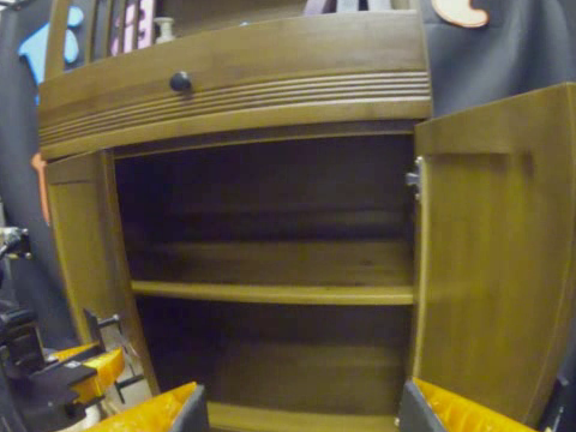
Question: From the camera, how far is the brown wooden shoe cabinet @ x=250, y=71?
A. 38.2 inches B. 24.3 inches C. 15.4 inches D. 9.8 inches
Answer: C.

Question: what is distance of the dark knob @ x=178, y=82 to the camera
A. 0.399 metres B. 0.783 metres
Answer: A.

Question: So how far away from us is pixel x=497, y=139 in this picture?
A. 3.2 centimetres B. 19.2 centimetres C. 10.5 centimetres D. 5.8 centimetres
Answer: B.

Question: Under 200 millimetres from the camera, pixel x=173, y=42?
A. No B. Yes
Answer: A.

